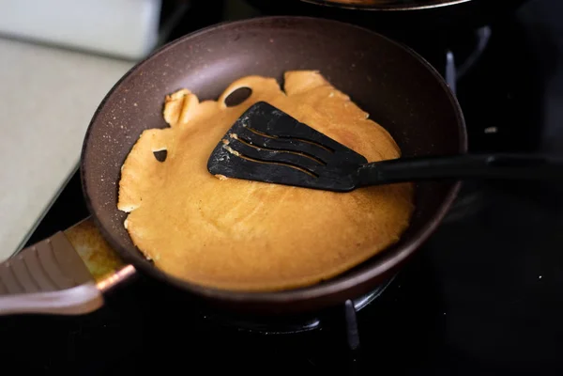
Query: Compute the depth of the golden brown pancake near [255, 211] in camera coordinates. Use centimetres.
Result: 57.0 centimetres
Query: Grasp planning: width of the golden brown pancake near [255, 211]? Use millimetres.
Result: 196 millimetres
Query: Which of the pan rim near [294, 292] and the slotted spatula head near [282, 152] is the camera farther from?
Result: the slotted spatula head
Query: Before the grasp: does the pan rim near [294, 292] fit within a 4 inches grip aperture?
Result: no
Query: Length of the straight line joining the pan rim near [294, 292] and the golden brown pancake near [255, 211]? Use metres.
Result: 0.097 metres
